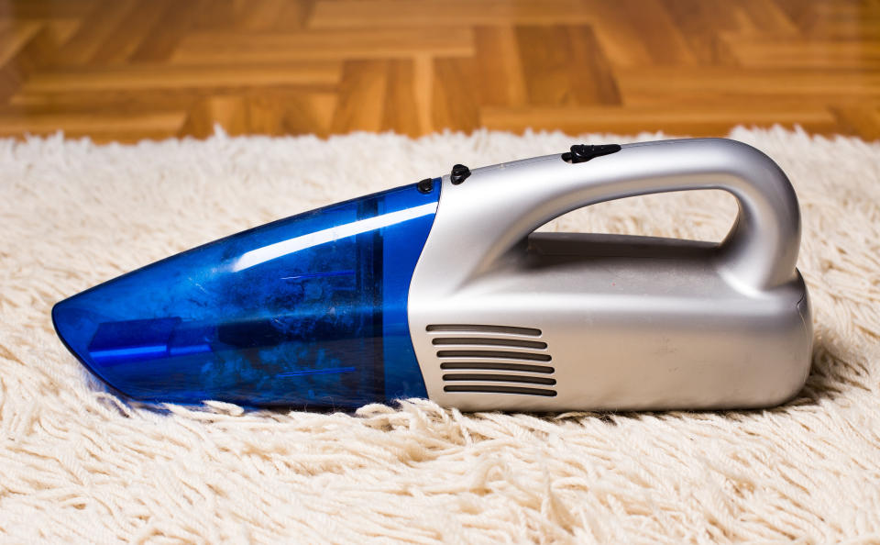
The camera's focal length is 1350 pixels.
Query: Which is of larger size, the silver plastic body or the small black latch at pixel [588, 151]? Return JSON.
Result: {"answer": "silver plastic body"}
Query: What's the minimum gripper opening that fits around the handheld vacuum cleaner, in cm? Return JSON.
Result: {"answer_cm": 12.1}
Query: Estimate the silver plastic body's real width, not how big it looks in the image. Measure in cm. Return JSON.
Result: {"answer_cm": 12.4}
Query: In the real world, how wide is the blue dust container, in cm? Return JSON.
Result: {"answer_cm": 8.9}
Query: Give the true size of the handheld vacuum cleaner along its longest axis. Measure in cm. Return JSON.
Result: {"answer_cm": 37.0}
